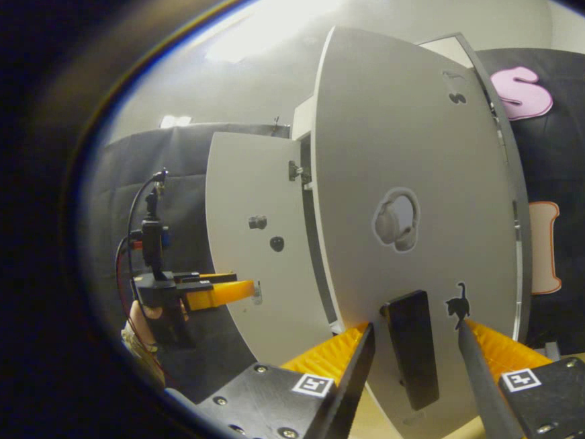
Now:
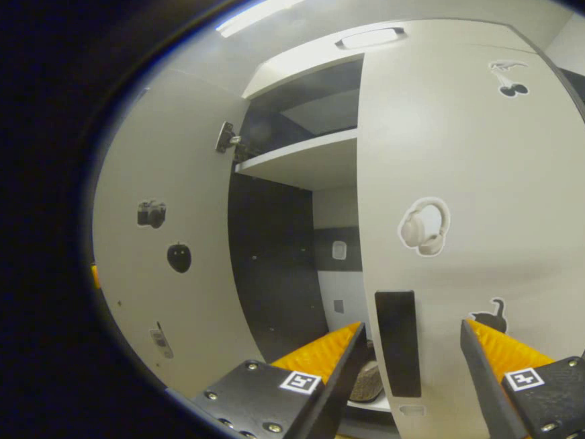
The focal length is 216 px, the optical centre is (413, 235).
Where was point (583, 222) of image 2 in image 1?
[491, 208]
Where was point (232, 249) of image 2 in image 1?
[308, 236]
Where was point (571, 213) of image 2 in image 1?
[479, 202]
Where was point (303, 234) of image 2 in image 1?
hidden
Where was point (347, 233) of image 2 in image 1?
hidden
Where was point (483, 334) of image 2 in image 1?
on the gripper
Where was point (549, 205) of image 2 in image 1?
[462, 199]
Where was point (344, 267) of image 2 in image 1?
hidden
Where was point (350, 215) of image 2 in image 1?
hidden
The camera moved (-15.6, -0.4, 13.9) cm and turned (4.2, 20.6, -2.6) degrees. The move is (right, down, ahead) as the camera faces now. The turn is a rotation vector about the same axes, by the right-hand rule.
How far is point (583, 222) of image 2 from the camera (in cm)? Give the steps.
Same point in image 1: (491, 208)
Lens distortion: too large to triangulate
Depth by eye ≈ 15.5 cm
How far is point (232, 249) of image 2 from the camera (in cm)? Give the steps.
Same point in image 1: (308, 236)
Lens distortion: too large to triangulate
Depth by eye ≈ 24.4 cm
